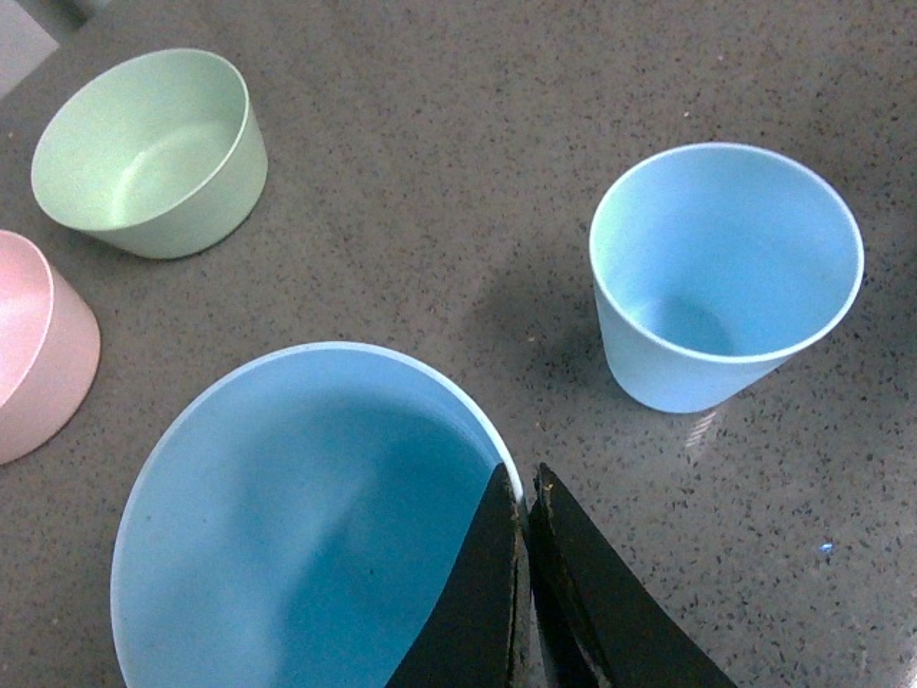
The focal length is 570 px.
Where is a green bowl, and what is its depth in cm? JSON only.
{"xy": [151, 161], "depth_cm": 33.3}
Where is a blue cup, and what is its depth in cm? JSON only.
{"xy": [727, 250], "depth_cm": 20.5}
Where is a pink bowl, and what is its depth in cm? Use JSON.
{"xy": [49, 328], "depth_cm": 24.3}
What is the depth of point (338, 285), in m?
0.282
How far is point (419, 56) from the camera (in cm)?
33.7
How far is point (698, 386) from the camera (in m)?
0.180
